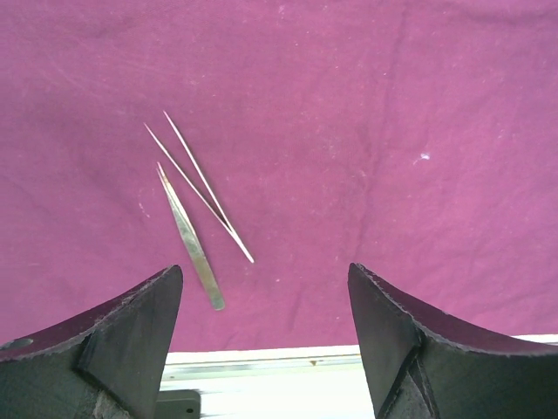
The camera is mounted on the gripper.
(1) Say the depth of pixel (82,403).
Solution: 7.2 centimetres
(2) Say the depth of pixel (438,357).
Solution: 6.6 centimetres
(3) Say the depth of pixel (472,257).
Solution: 32.2 centimetres
(4) Say the depth of pixel (140,339).
Solution: 10.2 centimetres
(5) Say the depth of pixel (103,308).
Solution: 9.6 centimetres
(6) Say the depth of pixel (439,210).
Solution: 29.7 centimetres
(7) Does pixel (227,339) fall at a range of less than 20 centimetres from the camera? True or false?
Solution: false
